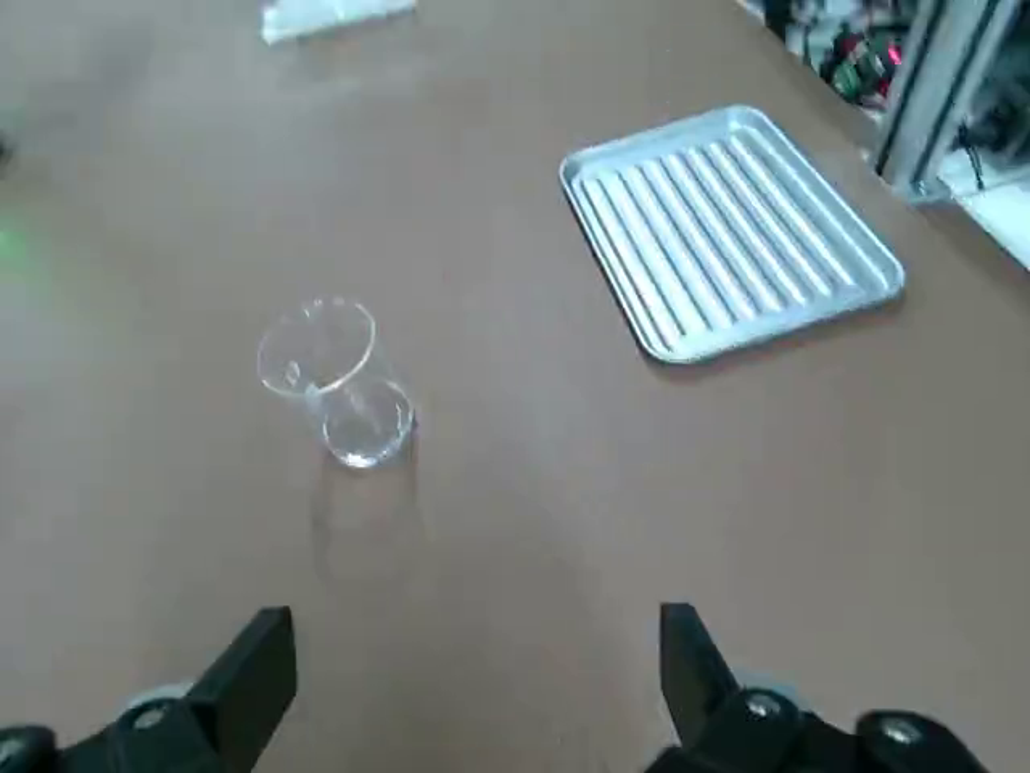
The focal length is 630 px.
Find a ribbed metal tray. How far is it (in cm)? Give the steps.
Pixel: (728, 248)
Edges: (602, 268), (835, 193)
Apparent size = sqrt((835 - 602)^2 + (268 - 193)^2) = 245 px
True size: about 20.0 cm
Depth = focal length * true size / apparent size = 630 * 20.0 / 245 = 51.4 cm
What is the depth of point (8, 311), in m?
0.62
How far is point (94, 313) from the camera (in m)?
0.60
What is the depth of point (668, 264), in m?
0.50
